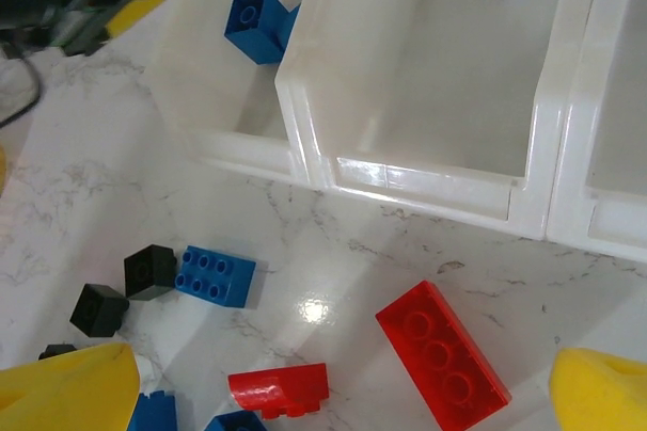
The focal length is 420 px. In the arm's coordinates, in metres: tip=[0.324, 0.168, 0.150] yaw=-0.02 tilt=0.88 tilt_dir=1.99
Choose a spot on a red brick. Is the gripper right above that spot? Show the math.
Red brick: pixel (442, 357)
Spot straight below the gripper: (462, 362)
Error right in the picture ≈ -0.009 m
Error up in the picture ≈ 0.002 m
Picture right, in the arm's axes = (cos(yaw), sin(yaw)) = (cos(-0.02), sin(-0.02)) = (1.000, -0.020)
Picture up, in the arm's axes = (-sin(yaw), cos(yaw)) = (0.020, 1.000)
Move = error right × picture right + error up × picture up = -0.009 × (1.000, -0.020) + 0.002 × (0.020, 1.000) = (-0.009, 0.002) m
New position = tip + move = (0.324, 0.168) + (-0.009, 0.002) = (0.315, 0.170) m
Distance to move = √((-0.009)² + 0.002²) = 0.009 m
Lined up (within 0.02 m)? 0.009 < 0.02, so yes
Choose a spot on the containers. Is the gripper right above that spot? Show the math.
Containers: pixel (427, 176)
Spot straight below the gripper: (462, 362)
Error right in the picture ≈ -0.003 m
Error up in the picture ≈ 0.081 m
Picture right, in the arm's axes = (cos(yaw), sin(yaw)) = (cos(-0.02), sin(-0.02)) = (1.000, -0.020)
Picture up, in the arm's axes = (-sin(yaw), cos(yaw)) = (0.020, 1.000)
Move = error right × picture right + error up × picture up = -0.003 × (1.000, -0.020) + 0.081 × (0.020, 1.000) = (-0.001, 0.081) m
New position = tip + move = (0.324, 0.168) + (-0.001, 0.081) = (0.323, 0.249) m
Distance to move = √((-0.001)² + 0.081²) = 0.081 m
Lined up (within 0.02 m)? 0.081 ≥ 0.02, so no
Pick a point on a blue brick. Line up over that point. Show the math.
Blue brick: pixel (254, 24)
Spot straight below the gripper: (462, 362)
Error right in the picture ≈ -0.114 m
Error up in the picture ≈ 0.217 m
Picture right, in the arm's axes = (cos(yaw), sin(yaw)) = (cos(-0.02), sin(-0.02)) = (1.000, -0.020)
Picture up, in the arm's axes = (-sin(yaw), cos(yaw)) = (0.020, 1.000)
Move = error right × picture right + error up × picture up = -0.114 × (1.000, -0.020) + 0.217 × (0.020, 1.000) = (-0.110, 0.219) m
New position = tip + move = (0.324, 0.168) + (-0.110, 0.219) = (0.214, 0.387) m
Distance to move = √((-0.110)² + 0.219²) = 0.245 m
Lined up before the move (within 0.02 m)? 0.245 ≥ 0.02, so no
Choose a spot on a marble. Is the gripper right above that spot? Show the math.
Marble: pixel (352, 267)
Spot straight below the gripper: (462, 362)
Error right in the picture ≈ -0.063 m
Error up in the picture ≈ 0.052 m
Picture right, in the arm's axes = (cos(yaw), sin(yaw)) = (cos(-0.02), sin(-0.02)) = (1.000, -0.020)
Picture up, in the arm's axes = (-sin(yaw), cos(yaw)) = (0.020, 1.000)
Move = error right × picture right + error up × picture up = -0.063 × (1.000, -0.020) + 0.052 × (0.020, 1.000) = (-0.062, 0.053) m
New position = tip + move = (0.324, 0.168) + (-0.062, 0.053) = (0.262, 0.221) m
Distance to move = √((-0.062)² + 0.053²) = 0.082 m
Lined up (within 0.02 m)? 0.082 ≥ 0.02, so no
